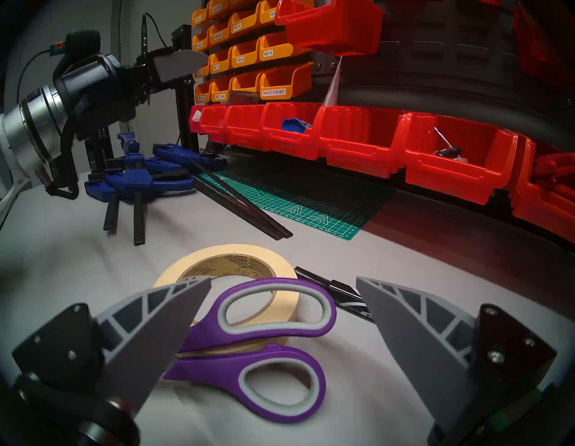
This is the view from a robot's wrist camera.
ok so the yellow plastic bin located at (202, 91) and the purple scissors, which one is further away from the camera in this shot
the yellow plastic bin

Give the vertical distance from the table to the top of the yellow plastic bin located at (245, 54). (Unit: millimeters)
301 millimetres

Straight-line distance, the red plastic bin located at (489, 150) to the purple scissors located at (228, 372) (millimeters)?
364 millimetres

